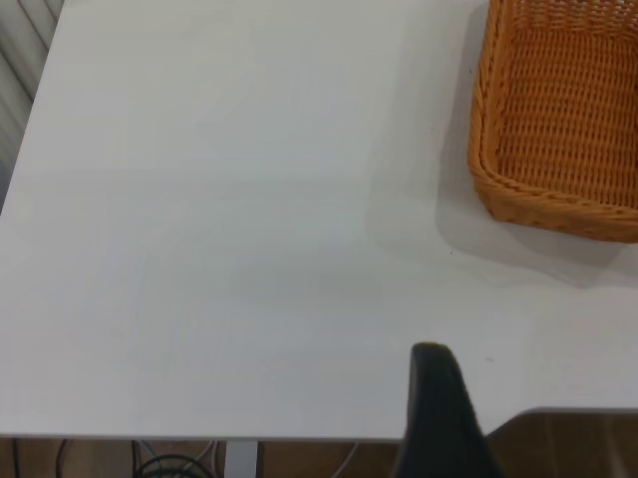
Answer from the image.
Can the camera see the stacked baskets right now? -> No.
